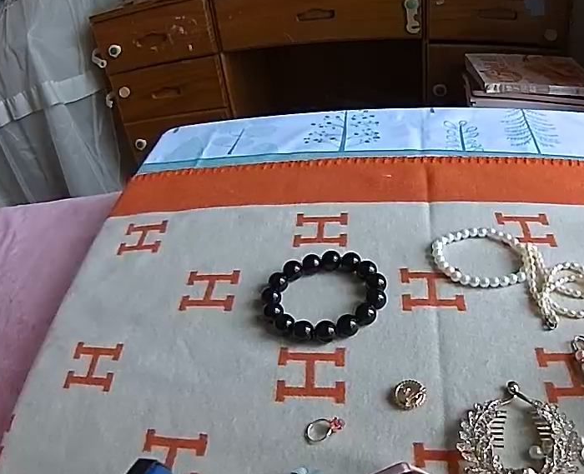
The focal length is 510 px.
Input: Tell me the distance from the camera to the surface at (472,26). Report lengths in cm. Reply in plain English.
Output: The camera is 107.1 cm from the surface at (472,26).
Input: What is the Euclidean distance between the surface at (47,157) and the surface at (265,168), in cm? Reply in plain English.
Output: The distance is about 112.4 cm.
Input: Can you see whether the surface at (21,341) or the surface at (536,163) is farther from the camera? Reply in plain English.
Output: It would be the surface at (21,341).
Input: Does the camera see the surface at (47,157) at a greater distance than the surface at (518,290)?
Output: Yes
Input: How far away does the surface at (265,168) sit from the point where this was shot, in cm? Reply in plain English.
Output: Roughly 53.8 cm from the viewpoint.
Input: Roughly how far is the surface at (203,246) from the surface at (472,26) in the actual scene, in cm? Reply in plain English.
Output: Around 92.9 cm.
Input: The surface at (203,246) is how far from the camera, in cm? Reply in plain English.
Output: It's roughly 45.5 cm from the lens.
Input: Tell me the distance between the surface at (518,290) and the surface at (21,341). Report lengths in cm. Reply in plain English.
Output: roughly 59.8 cm
